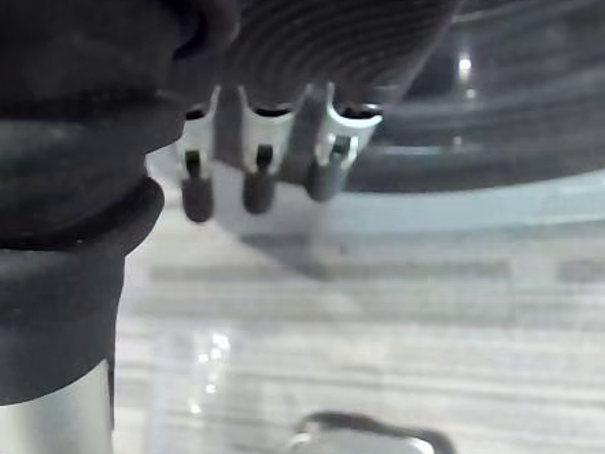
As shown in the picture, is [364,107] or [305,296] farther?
[305,296]

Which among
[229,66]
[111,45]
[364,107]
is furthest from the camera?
[364,107]

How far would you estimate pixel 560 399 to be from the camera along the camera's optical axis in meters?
0.524

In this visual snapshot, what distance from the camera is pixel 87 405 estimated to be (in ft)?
0.201

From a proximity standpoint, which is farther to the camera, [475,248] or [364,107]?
[475,248]

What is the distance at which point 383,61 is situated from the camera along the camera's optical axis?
0.098 m

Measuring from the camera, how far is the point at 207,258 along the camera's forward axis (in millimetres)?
614

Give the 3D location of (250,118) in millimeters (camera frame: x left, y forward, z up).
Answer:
(15, 116, 30)

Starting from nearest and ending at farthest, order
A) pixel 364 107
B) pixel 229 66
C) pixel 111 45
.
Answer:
pixel 111 45 → pixel 229 66 → pixel 364 107

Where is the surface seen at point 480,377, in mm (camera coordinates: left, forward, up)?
(-215, 535, -186)

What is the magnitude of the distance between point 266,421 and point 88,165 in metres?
0.576

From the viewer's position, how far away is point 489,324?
54.4 centimetres

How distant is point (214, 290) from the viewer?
605 millimetres

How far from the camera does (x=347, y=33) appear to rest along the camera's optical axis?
0.286 ft

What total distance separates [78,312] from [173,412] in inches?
23.57

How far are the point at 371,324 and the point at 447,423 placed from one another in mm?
147

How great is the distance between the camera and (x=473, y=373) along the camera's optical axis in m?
0.536

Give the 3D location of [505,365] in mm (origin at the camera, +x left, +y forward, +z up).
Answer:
(-243, 536, -170)

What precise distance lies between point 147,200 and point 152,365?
1.988 ft

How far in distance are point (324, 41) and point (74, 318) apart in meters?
0.072

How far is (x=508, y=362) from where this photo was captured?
53.6cm

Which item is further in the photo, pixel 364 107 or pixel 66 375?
pixel 364 107

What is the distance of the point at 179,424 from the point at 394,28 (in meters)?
0.615
